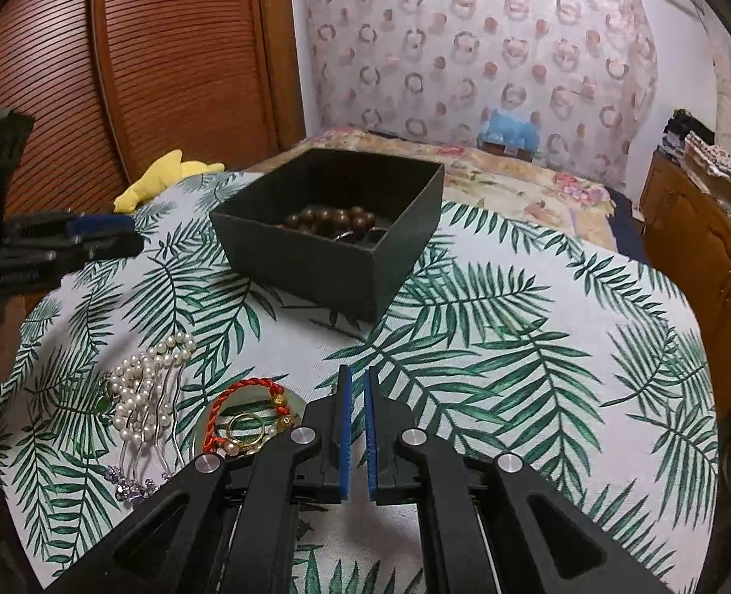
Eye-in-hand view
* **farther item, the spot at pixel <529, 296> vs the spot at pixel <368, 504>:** spot at pixel <529, 296>
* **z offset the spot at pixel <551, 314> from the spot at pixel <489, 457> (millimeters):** 58
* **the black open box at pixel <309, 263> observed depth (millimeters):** 170
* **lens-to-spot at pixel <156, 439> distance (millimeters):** 130
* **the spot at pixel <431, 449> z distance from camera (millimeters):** 72
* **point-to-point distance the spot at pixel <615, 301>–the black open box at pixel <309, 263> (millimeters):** 232
